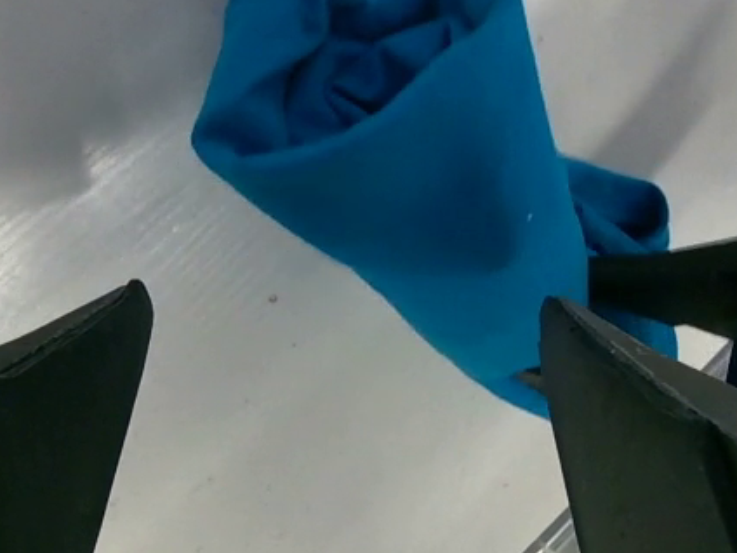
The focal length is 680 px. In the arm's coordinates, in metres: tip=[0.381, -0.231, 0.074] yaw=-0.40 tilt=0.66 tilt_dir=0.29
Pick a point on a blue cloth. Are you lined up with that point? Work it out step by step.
Blue cloth: at (468, 244)
Spot straight below the gripper: (241, 202)
Gap right in the picture ≈ 0.034 m
Gap up in the picture ≈ 0.007 m (as if seen from straight overhead; perspective puts the point's pixel below the landing spot)
Picture right, in the arm's axes = (cos(yaw), sin(yaw)) = (cos(-0.40), sin(-0.40)) = (0.921, -0.389)
Picture up, in the arm's axes = (-sin(yaw), cos(yaw)) = (0.389, 0.921)
Move = gap right × picture right + gap up × picture up = 0.034 × (0.921, -0.389) + 0.007 × (0.389, 0.921) = (0.034, -0.007) m
Goal = tip + move = (0.381, -0.231) + (0.034, -0.007) = (0.415, -0.238) m
Distance to move = √(0.034² + (-0.007)²) = 0.035 m
Lined up (within 0.02 m)? 0.035 ≥ 0.02, so no
